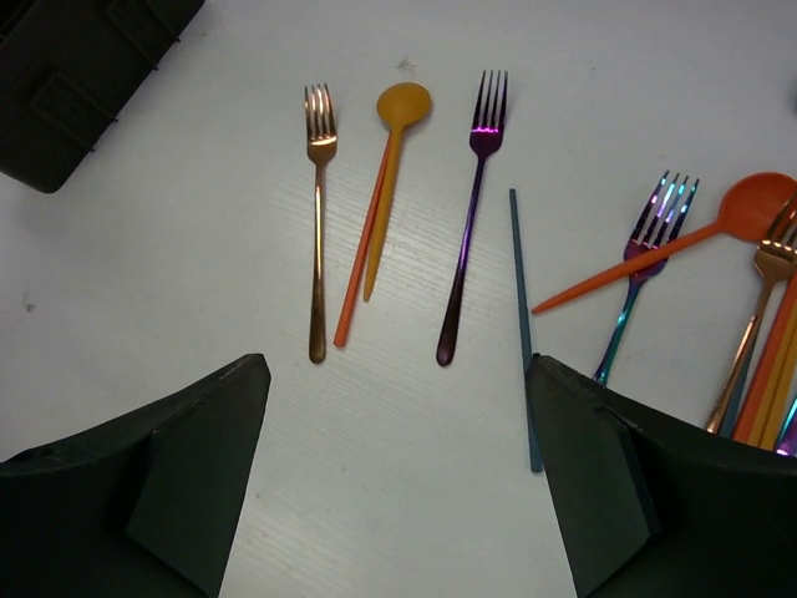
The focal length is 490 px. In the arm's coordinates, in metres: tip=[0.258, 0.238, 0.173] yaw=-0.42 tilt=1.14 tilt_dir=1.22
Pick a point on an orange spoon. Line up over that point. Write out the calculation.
Orange spoon: at (754, 199)
Where the gripper would land: (443, 404)
Offset right in the image: about 0.198 m
Offset up in the image: about 0.120 m
Image right, in the arm's axes = (cos(yaw), sin(yaw)) = (cos(-0.42), sin(-0.42)) = (0.913, -0.408)
Image up, in the arm's axes = (-sin(yaw), cos(yaw)) = (0.408, 0.913)
Move = offset right * image right + offset up * image up = 0.198 * (0.913, -0.408) + 0.120 * (0.408, 0.913) = (0.230, 0.029) m
Target = tip + move = (0.258, 0.238) + (0.230, 0.029) = (0.488, 0.267) m
Distance to move = sqrt(0.230^2 + 0.029^2) = 0.232 m
Already lined up (within 0.02 m)? 0.232 >= 0.02, so no
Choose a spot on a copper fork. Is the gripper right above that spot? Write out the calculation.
Copper fork: at (321, 136)
Where the gripper would land: (443, 404)
Offset right in the image: about -0.087 m
Offset up in the image: about 0.202 m
Image right, in the arm's axes = (cos(yaw), sin(yaw)) = (cos(-0.42), sin(-0.42)) = (0.913, -0.408)
Image up, in the arm's axes = (-sin(yaw), cos(yaw)) = (0.408, 0.913)
Move = offset right * image right + offset up * image up = -0.087 * (0.913, -0.408) + 0.202 * (0.408, 0.913) = (0.003, 0.220) m
Target = tip + move = (0.258, 0.238) + (0.003, 0.220) = (0.261, 0.458) m
Distance to move = sqrt(0.003^2 + 0.220^2) = 0.220 m
Lined up (within 0.02 m)? 0.220 >= 0.02, so no
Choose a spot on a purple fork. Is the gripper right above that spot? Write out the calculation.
Purple fork: at (491, 115)
Where the gripper would land: (443, 404)
Offset right in the image: about 0.042 m
Offset up in the image: about 0.204 m
Image right, in the arm's axes = (cos(yaw), sin(yaw)) = (cos(-0.42), sin(-0.42)) = (0.913, -0.408)
Image up, in the arm's axes = (-sin(yaw), cos(yaw)) = (0.408, 0.913)
Move = offset right * image right + offset up * image up = 0.042 * (0.913, -0.408) + 0.204 * (0.408, 0.913) = (0.122, 0.169) m
Target = tip + move = (0.258, 0.238) + (0.122, 0.169) = (0.380, 0.407) m
Distance to move = sqrt(0.122^2 + 0.169^2) = 0.208 m
Lined up (within 0.02 m)? 0.208 >= 0.02, so no
